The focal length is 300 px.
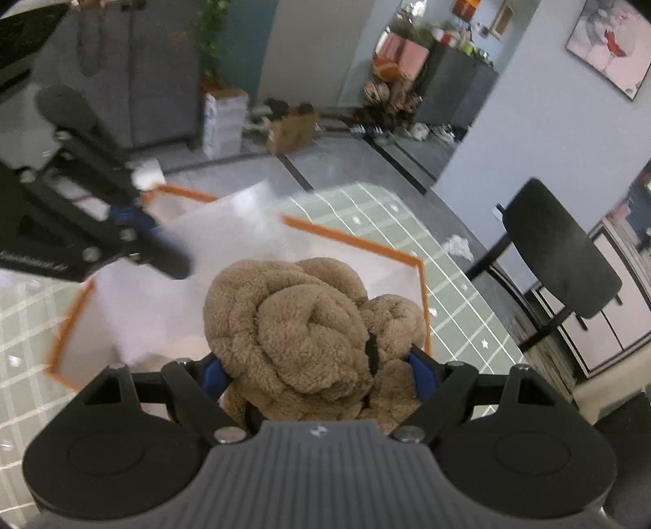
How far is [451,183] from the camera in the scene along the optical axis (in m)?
1.771

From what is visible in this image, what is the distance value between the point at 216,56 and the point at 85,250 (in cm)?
169.2

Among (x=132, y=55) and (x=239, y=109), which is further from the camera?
(x=239, y=109)

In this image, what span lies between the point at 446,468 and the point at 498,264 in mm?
1930

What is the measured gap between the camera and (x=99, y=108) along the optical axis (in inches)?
41.13

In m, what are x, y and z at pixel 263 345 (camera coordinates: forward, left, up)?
(0.099, 0.019, -0.024)

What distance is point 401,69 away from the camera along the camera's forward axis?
6.722 ft

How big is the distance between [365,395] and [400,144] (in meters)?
2.588

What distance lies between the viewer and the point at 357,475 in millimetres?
43

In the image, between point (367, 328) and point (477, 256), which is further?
point (477, 256)

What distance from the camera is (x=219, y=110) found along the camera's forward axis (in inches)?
53.41

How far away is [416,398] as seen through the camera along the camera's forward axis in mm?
107

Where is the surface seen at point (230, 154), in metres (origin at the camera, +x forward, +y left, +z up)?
(1.640, 0.525, 0.688)

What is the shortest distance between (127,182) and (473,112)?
375.9cm

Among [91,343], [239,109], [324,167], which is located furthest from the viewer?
[324,167]

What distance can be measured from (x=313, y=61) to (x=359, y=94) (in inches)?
24.24

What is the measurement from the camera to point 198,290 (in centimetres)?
17.3

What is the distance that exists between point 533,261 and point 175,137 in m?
1.765

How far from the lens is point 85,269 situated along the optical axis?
0.105 meters

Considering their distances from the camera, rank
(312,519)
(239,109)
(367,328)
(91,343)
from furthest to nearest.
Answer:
(239,109), (91,343), (367,328), (312,519)

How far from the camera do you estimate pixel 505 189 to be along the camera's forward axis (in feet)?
4.814

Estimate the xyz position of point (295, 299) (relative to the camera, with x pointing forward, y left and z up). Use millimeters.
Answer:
(104, 8, -9)

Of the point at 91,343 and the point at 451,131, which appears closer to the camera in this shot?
the point at 91,343
